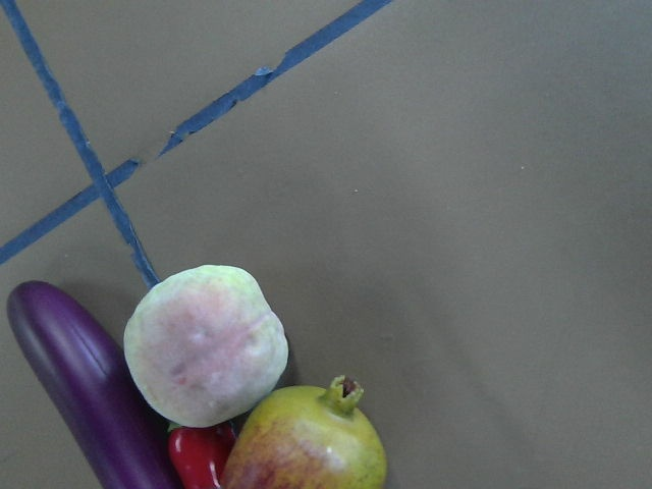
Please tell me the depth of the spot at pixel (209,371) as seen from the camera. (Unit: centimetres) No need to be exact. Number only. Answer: 21
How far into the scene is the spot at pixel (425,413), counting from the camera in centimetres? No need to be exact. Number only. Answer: 26
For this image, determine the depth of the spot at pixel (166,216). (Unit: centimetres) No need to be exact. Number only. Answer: 29
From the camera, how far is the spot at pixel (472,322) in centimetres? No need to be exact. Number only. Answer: 25
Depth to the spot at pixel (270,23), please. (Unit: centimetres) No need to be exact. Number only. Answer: 28
